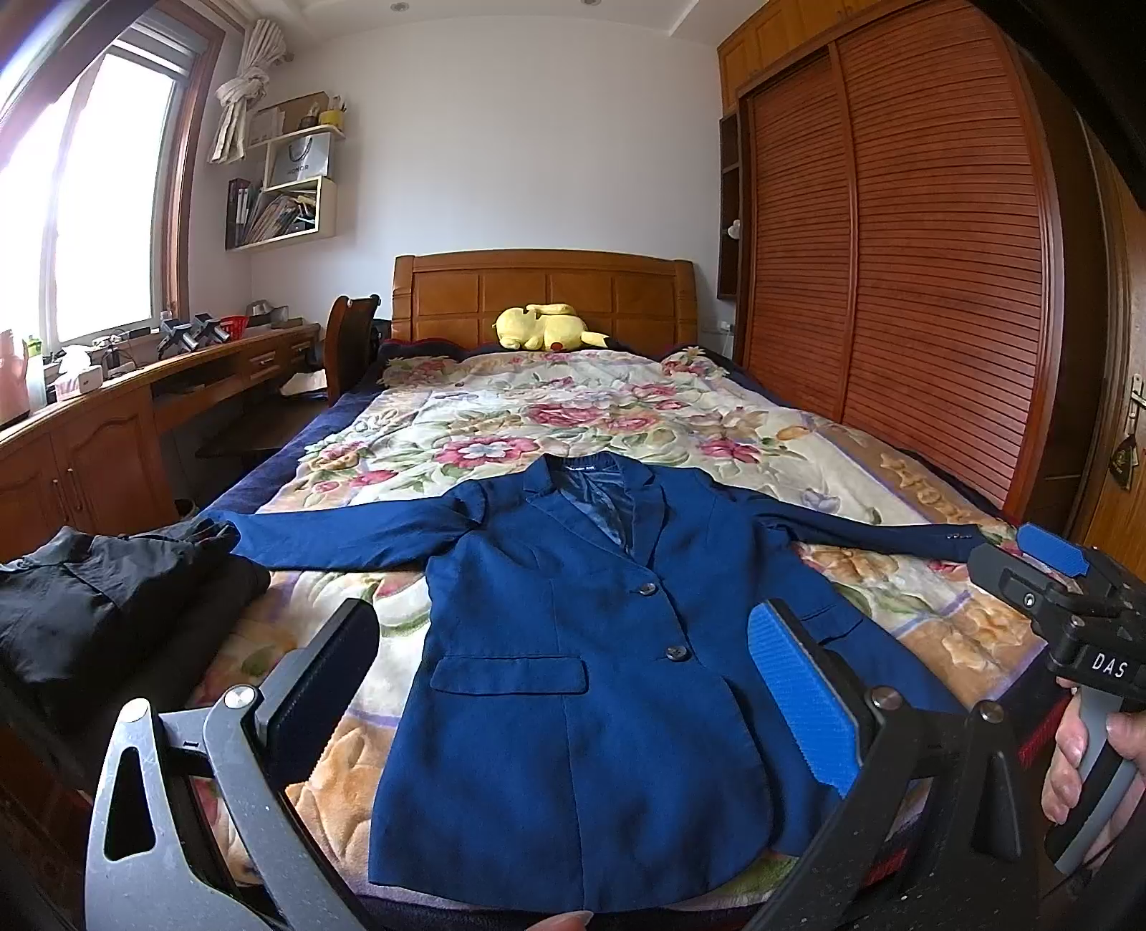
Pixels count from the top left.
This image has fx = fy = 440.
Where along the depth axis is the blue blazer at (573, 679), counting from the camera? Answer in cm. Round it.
33
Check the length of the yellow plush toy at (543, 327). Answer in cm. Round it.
37
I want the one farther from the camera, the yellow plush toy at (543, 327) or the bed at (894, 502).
yellow plush toy
